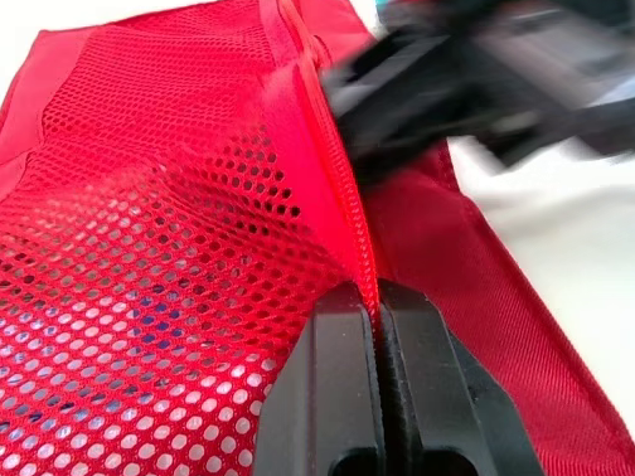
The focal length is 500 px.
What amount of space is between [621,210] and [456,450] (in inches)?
5.29

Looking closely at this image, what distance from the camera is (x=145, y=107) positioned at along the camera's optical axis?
19.5 centimetres

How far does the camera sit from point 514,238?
15.1 cm

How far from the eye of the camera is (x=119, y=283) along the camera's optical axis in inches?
4.92

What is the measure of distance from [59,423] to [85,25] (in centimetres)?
27.9

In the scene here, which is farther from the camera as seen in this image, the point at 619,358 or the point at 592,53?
the point at 619,358

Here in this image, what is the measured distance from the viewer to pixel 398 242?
0.15 m

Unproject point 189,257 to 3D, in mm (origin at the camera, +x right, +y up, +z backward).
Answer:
(-33, -5, -127)

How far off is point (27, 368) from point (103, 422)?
0.03 m

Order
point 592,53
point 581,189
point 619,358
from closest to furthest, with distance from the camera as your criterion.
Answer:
1. point 592,53
2. point 619,358
3. point 581,189

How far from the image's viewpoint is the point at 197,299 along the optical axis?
0.12 meters

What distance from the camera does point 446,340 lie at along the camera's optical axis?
0.07 meters

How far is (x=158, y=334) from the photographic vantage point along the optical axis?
0.373 ft

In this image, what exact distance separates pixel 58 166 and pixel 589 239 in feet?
0.57

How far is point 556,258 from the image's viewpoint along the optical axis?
0.14 metres

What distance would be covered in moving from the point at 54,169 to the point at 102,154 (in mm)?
18

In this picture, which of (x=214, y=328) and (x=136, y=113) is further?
(x=136, y=113)

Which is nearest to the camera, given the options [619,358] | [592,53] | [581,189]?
[592,53]

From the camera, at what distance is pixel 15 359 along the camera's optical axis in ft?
0.37

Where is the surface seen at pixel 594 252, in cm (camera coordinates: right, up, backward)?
(8.3, -0.4, -14.6)

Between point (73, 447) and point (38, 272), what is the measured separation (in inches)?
2.09

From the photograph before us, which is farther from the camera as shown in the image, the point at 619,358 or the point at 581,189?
the point at 581,189

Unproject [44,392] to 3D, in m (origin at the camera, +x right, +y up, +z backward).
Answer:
(-0.059, -0.033, -0.105)
